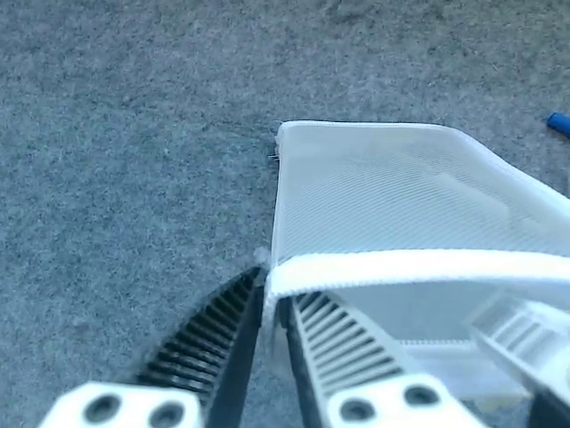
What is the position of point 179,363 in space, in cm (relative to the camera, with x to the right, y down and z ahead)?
(-2.3, 3.4, 8.9)

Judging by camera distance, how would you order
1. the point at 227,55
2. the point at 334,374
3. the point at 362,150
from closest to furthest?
the point at 334,374
the point at 362,150
the point at 227,55

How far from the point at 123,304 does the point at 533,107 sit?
304 millimetres

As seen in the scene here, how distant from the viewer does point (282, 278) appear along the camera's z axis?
118 mm

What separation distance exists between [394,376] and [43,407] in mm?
265

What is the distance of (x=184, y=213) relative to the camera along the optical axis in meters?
0.27

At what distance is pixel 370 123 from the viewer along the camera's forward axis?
0.889ft

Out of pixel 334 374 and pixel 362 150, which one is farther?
pixel 362 150

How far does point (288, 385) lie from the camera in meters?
0.25

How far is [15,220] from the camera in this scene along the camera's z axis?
281 mm

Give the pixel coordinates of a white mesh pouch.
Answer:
(401, 187)

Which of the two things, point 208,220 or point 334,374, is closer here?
point 334,374

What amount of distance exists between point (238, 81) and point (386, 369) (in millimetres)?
248

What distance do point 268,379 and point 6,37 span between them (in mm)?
321

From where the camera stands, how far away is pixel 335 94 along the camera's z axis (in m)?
0.28

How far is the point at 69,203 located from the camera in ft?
0.92

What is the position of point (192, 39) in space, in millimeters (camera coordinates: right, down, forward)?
(-67, -128, 300)

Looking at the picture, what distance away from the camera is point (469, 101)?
0.28m
